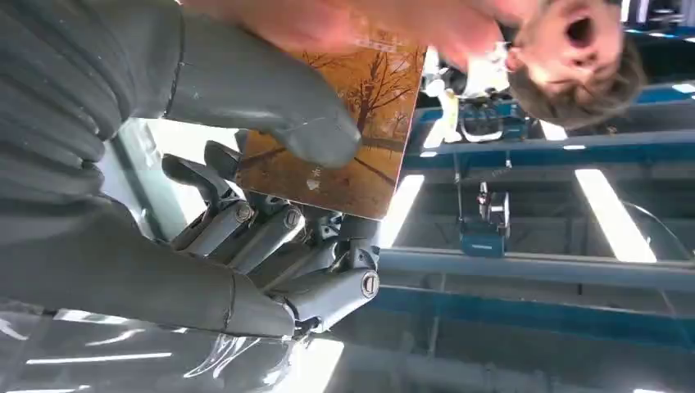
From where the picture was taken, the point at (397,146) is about 4.8 inches away.
